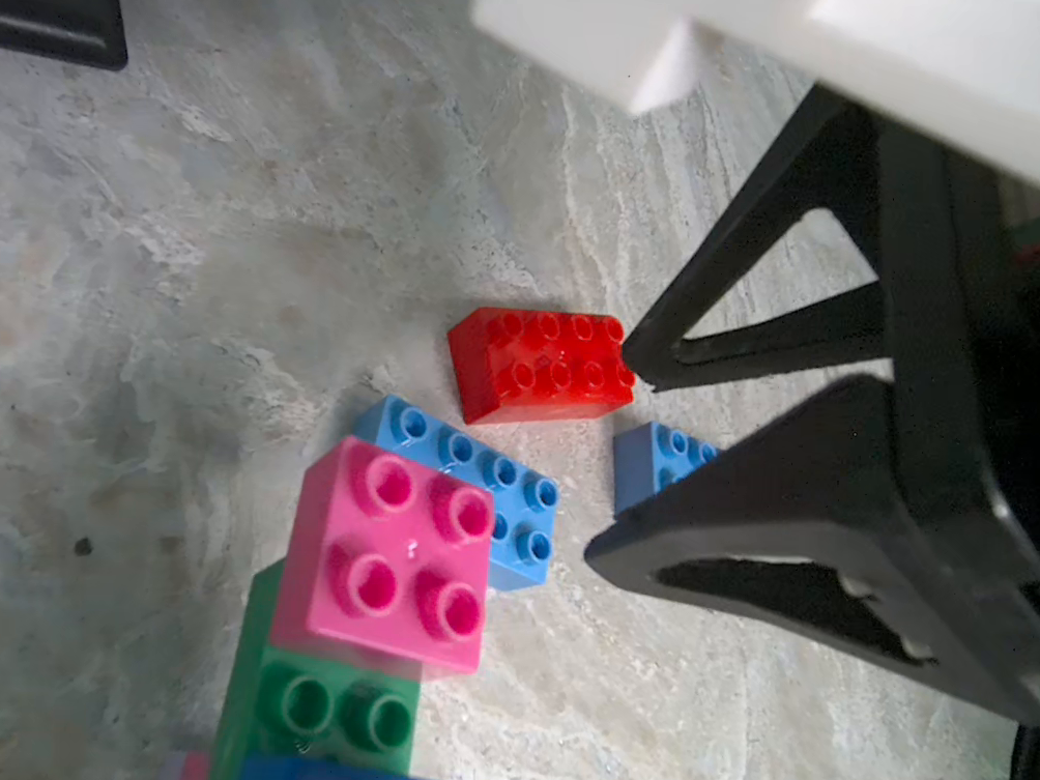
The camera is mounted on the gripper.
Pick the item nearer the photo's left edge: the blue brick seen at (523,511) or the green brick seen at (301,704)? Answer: the green brick
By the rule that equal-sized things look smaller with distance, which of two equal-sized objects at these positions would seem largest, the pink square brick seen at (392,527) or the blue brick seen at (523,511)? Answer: the pink square brick
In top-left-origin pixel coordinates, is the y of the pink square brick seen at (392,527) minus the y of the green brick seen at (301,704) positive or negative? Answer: negative
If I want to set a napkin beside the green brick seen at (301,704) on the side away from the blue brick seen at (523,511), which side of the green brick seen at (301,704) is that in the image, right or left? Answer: left
